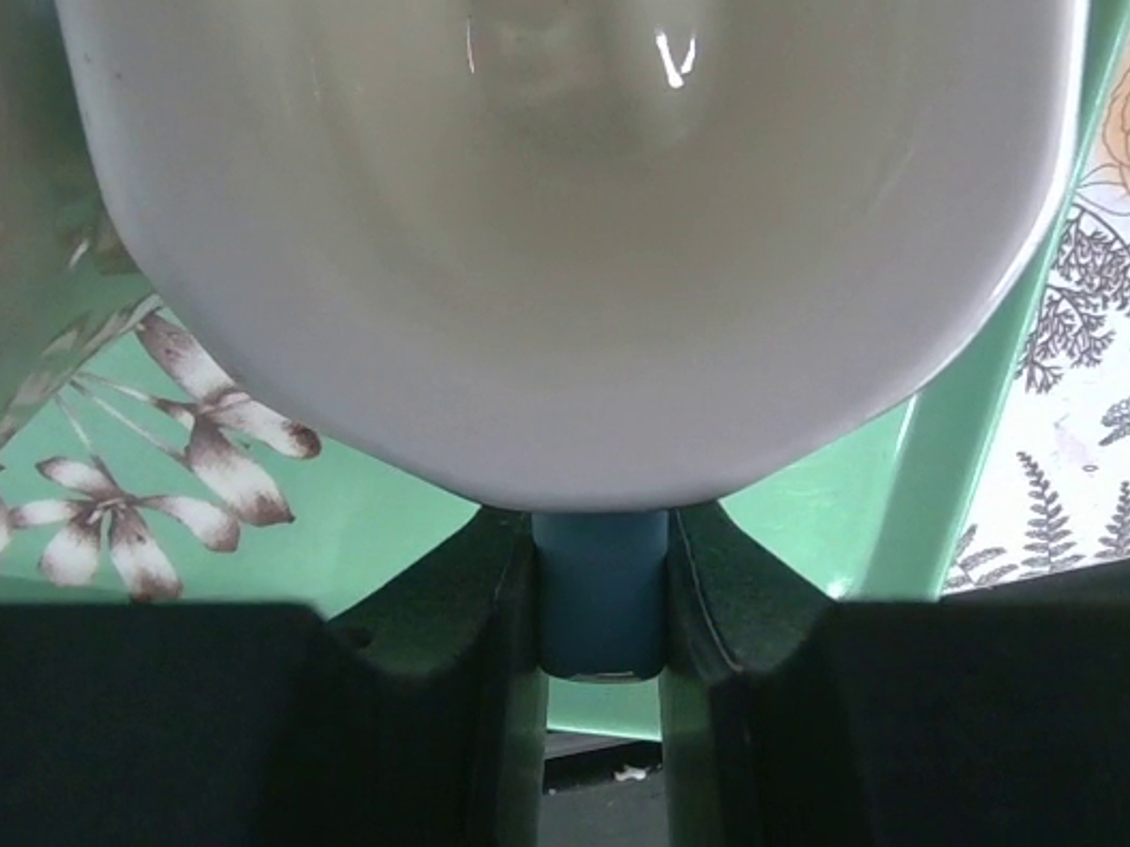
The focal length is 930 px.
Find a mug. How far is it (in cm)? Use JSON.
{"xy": [577, 101], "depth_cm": 8.1}
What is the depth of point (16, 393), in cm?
8.2
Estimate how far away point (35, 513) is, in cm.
21.5
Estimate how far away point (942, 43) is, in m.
0.076
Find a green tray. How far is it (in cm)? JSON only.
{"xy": [856, 513], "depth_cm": 22.0}
